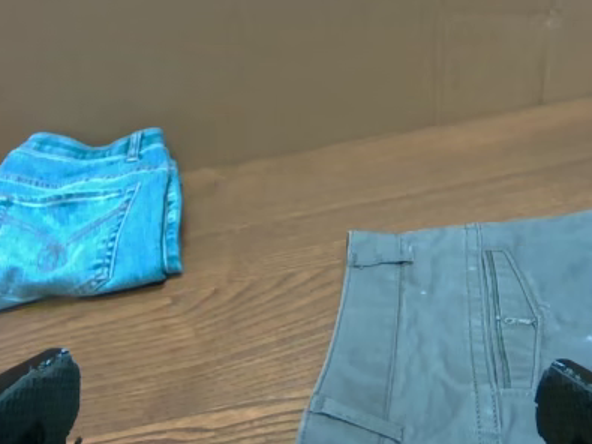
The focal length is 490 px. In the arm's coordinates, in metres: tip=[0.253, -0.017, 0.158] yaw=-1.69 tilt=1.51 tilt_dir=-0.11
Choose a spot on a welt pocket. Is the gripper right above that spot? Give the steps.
Welt pocket: at (508, 300)
Where the gripper would land: below the picture
Offset right in the picture ≈ 0.116 m
Offset up in the picture ≈ 0.199 m
Picture right, in the arm's axes = (cos(yaw), sin(yaw)) = (cos(-1.69), sin(-1.69)) = (-0.119, -0.993)
Picture up, in the arm's axes = (-sin(yaw), cos(yaw)) = (0.993, -0.119)
Move = offset right · picture right + offset up · picture up = 0.116 · (-0.119, -0.993) + 0.199 · (0.993, -0.119) = (0.184, -0.139) m
Target = tip + move = (0.253, -0.017) + (0.184, -0.139) = (0.437, -0.156) m
Distance to move = √(0.184² + (-0.139)²) = 0.231 m
Lined up (within 0.02 m)? 0.231 ≥ 0.02, so no
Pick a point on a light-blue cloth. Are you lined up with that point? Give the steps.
Light-blue cloth: at (65, 227)
Where the gripper would land: below the picture
Offset right in the picture ≈ -0.251 m
Offset up in the picture ≈ 0.316 m
Picture right, in the arm's axes = (cos(yaw), sin(yaw)) = (cos(-1.69), sin(-1.69)) = (-0.119, -0.993)
Picture up, in the arm's axes = (-sin(yaw), cos(yaw)) = (0.993, -0.119)
Move = offset right · picture right + offset up · picture up = -0.251 · (-0.119, -0.993) + 0.316 · (0.993, -0.119) = (0.344, 0.212) m
Target = tip + move = (0.253, -0.017) + (0.344, 0.212) = (0.597, 0.195) m
Distance to move = √(0.344² + 0.212²) = 0.404 m
Lined up (within 0.02 m)? 0.404 ≥ 0.02, so no
